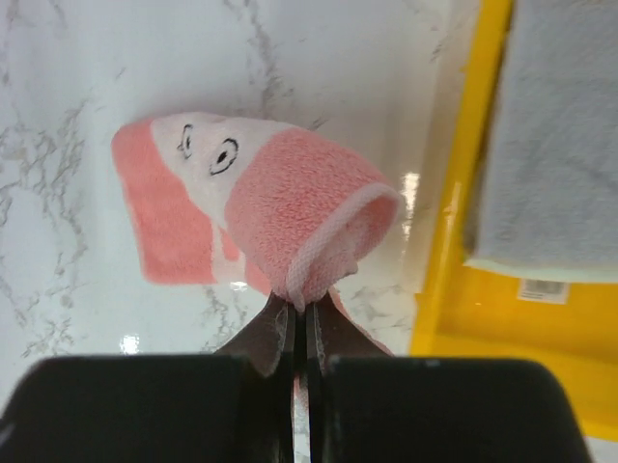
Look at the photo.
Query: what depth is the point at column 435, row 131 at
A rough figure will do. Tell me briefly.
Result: In camera coordinates, the point at column 435, row 131 has a depth of 24 cm.
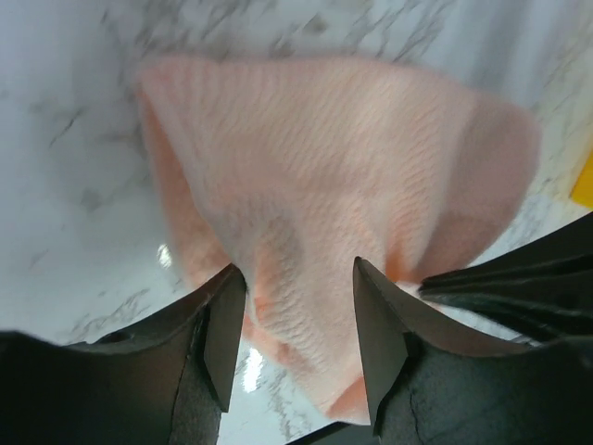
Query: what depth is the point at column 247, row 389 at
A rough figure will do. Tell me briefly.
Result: In camera coordinates, the point at column 247, row 389 has a depth of 23 cm.
